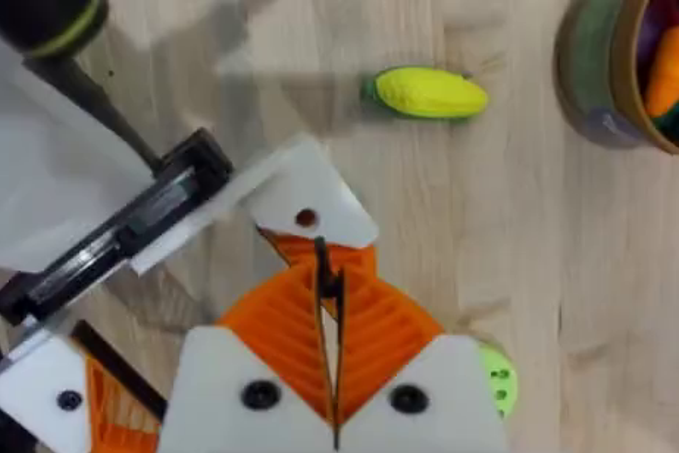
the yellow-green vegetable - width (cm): 3
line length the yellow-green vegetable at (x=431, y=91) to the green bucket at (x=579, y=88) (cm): 11
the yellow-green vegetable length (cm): 9
